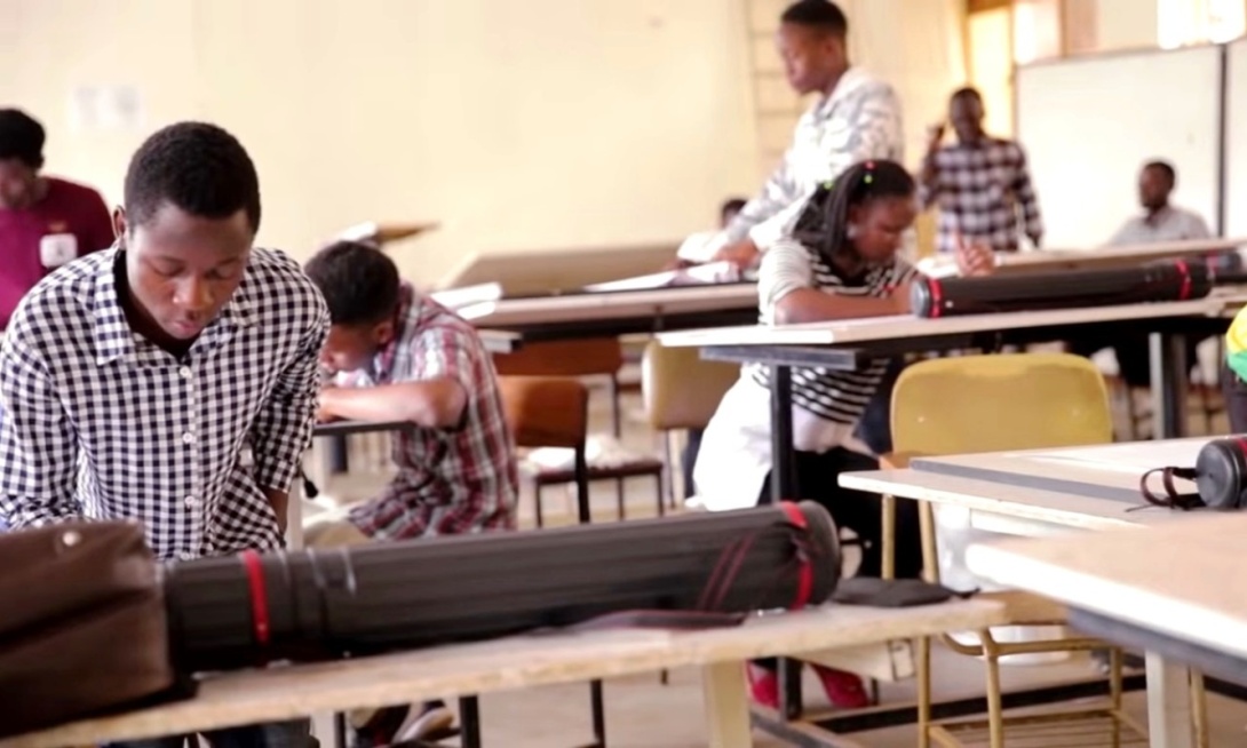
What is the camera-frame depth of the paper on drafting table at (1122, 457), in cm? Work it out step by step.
Edge pixels: (1008, 457), (1207, 442)
Actual size across the view ≈ 24.8 cm
Size in the image = √((1207 − 1008)² + (457 − 442)²) = 200 px
Focal length ≈ 1860 px
Distance from the camera = focal length × actual size / size in the image = 1860 × 24.8 / 200 = 230.6 cm
